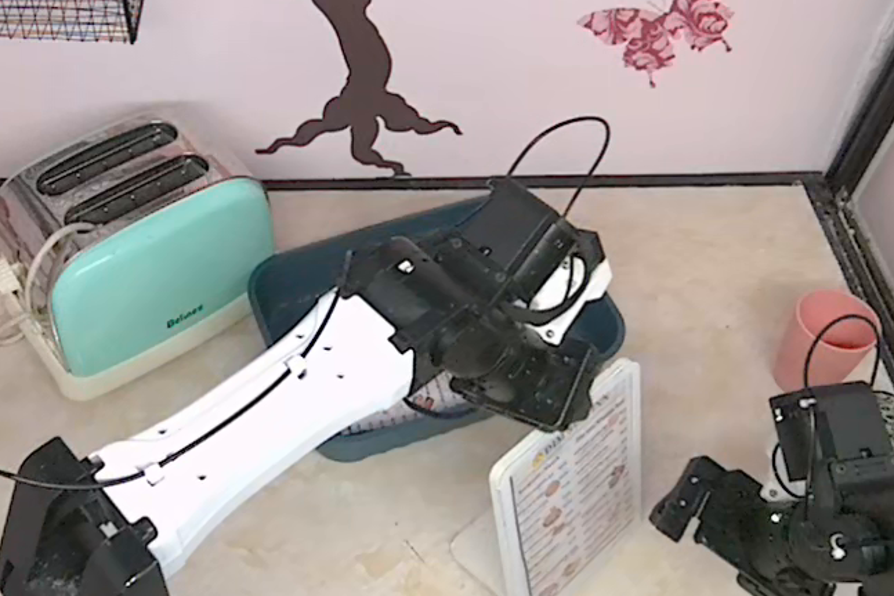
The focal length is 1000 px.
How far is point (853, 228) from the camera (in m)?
1.26
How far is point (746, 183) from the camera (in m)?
1.26
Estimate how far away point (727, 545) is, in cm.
72.6
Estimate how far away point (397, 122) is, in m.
1.22
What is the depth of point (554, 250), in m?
0.64
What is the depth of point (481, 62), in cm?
117.5
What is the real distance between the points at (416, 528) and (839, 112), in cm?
75.7
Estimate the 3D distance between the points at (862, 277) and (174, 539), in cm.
101.3
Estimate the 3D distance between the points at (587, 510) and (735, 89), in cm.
61.2
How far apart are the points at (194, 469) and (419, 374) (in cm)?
15.0
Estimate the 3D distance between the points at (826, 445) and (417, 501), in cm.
41.3
